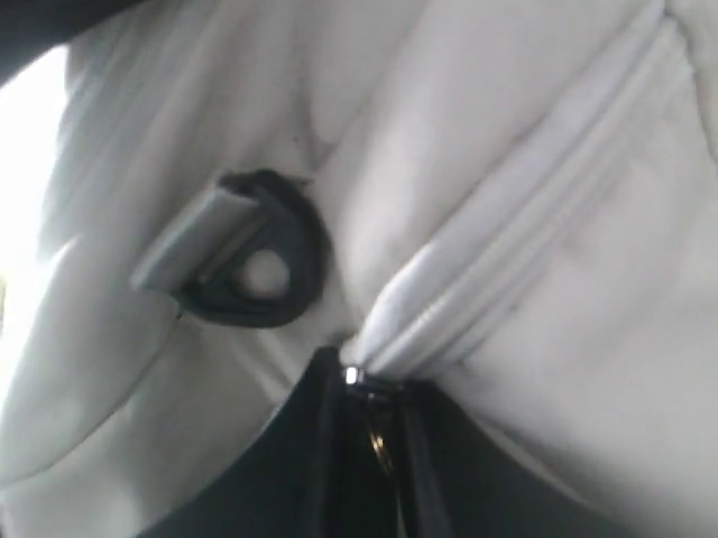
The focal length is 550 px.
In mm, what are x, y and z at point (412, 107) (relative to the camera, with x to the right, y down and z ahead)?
(10, -25, 100)

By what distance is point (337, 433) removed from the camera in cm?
9.0

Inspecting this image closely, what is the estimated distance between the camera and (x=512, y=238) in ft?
0.32

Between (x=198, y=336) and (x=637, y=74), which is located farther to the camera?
(x=198, y=336)

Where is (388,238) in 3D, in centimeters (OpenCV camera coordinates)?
(0.6, -0.2, 10.4)

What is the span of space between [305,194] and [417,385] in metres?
0.05

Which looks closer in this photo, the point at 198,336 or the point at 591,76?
the point at 591,76

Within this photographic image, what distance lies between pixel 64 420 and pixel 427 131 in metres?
0.11

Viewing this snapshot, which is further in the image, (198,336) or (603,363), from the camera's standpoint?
(198,336)

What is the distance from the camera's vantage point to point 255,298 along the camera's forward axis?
0.419 ft

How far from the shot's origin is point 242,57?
109 mm

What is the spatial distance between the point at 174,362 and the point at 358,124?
0.259 ft

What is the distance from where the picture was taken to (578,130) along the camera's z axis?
9.3 cm

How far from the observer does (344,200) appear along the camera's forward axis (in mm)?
111

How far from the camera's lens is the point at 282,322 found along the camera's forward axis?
0.12 m

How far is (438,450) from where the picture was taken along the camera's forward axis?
78 mm

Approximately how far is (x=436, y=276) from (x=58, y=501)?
0.369ft

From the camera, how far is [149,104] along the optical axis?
0.363 feet

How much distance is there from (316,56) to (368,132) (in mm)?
18

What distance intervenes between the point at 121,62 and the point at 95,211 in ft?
0.10

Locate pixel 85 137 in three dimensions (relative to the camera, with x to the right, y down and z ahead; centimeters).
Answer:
(-5.5, -2.2, 11.3)
